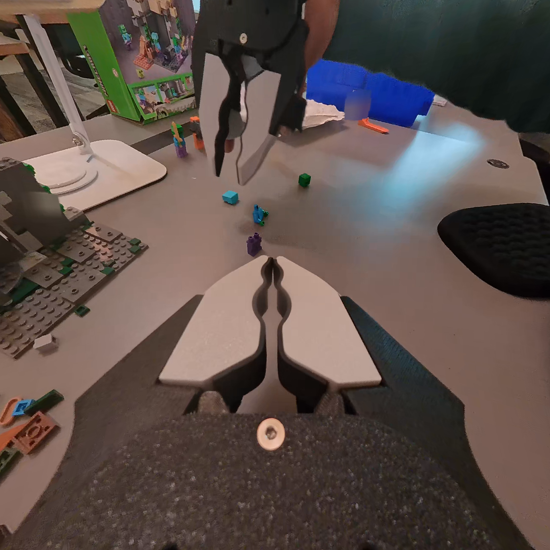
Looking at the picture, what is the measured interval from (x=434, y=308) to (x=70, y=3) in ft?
1.564

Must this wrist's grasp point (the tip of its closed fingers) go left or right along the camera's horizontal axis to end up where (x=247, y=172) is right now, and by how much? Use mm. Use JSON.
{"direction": "left", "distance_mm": 25}

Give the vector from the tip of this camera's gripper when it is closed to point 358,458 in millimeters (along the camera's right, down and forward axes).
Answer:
(18, 45, -98)

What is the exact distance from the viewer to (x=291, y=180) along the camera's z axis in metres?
0.342

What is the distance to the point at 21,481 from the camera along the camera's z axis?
12.5 centimetres

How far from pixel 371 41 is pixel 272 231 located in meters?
0.193

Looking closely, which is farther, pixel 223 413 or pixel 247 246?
pixel 247 246

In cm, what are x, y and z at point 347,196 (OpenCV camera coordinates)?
(10.2, -11.1, 32.4)

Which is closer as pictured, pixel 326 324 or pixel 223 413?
pixel 223 413

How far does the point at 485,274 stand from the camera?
0.769 feet

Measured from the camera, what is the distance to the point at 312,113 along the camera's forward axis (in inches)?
17.35

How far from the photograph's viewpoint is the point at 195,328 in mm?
79

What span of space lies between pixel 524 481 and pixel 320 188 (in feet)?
1.066

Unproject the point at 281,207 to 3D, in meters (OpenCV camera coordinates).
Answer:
(0.009, -0.087, 0.298)

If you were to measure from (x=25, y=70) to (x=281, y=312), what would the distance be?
207.3 cm

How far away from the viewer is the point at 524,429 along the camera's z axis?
0.155 m

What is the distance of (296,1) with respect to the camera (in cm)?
15.7

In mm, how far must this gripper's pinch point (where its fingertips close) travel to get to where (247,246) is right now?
97

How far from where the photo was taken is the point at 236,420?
0.051 meters

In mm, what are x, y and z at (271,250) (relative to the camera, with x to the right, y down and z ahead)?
(-4, -26, 248)

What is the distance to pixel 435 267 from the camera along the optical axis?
0.247 m

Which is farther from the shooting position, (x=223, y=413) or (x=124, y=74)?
(x=124, y=74)

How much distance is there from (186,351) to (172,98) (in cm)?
56.3

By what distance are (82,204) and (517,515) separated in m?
0.444

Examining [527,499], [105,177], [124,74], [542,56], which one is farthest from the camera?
[124,74]

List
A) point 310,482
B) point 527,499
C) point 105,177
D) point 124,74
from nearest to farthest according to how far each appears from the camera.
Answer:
point 310,482, point 527,499, point 105,177, point 124,74

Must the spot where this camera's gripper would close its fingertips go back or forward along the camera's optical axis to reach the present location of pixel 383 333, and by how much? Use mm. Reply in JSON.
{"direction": "back", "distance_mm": 65}
